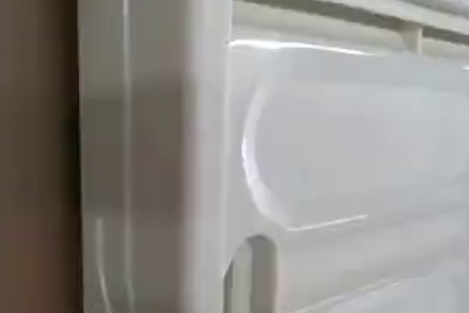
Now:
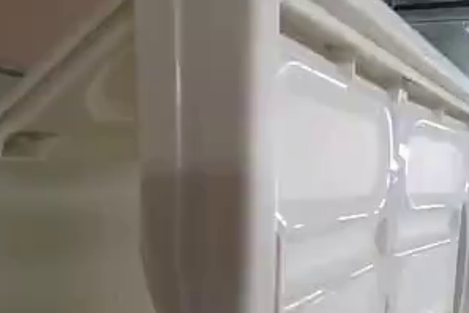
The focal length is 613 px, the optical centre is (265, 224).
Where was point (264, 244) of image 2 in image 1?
moved
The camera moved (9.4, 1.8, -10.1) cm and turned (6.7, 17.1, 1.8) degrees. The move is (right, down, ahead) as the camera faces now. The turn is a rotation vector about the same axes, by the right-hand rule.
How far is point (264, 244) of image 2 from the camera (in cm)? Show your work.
In image 1: it moved, so can't triangulate
Estimated depth ≈ 11.8 cm
